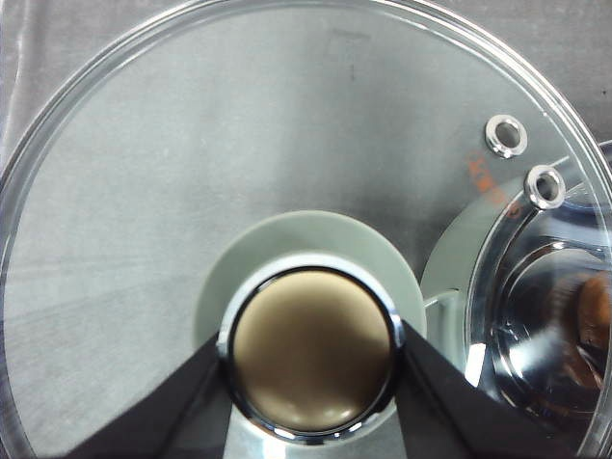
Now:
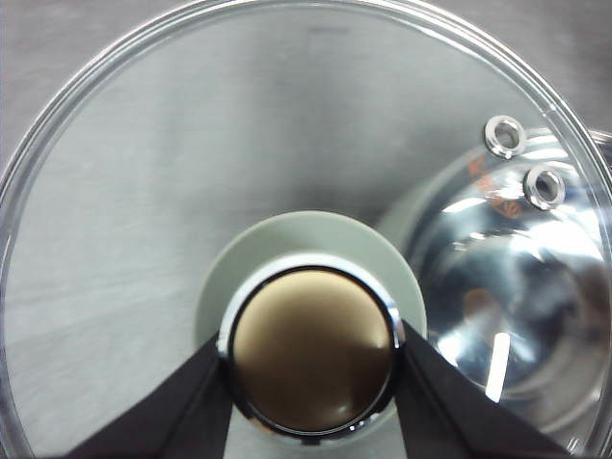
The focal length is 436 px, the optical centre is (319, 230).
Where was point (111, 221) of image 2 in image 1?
[189, 206]
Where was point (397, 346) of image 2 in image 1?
on the gripper
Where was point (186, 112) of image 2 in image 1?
[265, 104]
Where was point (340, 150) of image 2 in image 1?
[415, 149]
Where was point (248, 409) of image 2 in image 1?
on the gripper
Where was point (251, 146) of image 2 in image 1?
[326, 140]
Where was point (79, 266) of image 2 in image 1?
[158, 247]
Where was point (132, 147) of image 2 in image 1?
[213, 136]
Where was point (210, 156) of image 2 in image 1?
[286, 148]
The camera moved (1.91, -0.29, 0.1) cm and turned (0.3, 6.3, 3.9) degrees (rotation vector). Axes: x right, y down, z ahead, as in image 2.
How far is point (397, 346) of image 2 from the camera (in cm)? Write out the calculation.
In image 1: it moves with the camera, so can't triangulate
Estimated depth ≈ 10.6 cm
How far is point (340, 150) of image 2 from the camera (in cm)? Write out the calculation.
In image 1: (415, 149)
Lens distortion: small
With the camera's turn undone = (415, 149) rotated by (-0.3, -6.3, -3.9) degrees = (360, 148)
Shift in x = 360 - 340 = 20 px
Pixels from centre = 360 - 319 = 41 px
Depth = (focal length * move right - pixels from centre * move ahead) / shift = (436 * 1.91 - 41 * 0.1) / 20 = (832.76 - 4.1) / 20 = 828.66 / 20 = 41.4 cm
